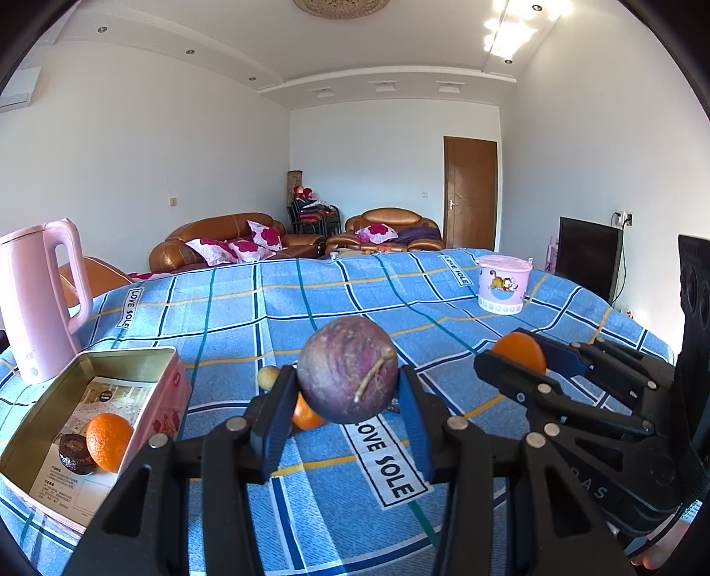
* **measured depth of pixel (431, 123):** 3.52 meters
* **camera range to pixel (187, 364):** 0.28 meters
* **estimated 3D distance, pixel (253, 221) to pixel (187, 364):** 3.20 meters
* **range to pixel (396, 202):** 4.09 meters
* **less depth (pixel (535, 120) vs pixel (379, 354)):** Pixel (379, 354)
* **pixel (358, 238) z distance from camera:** 3.48 meters
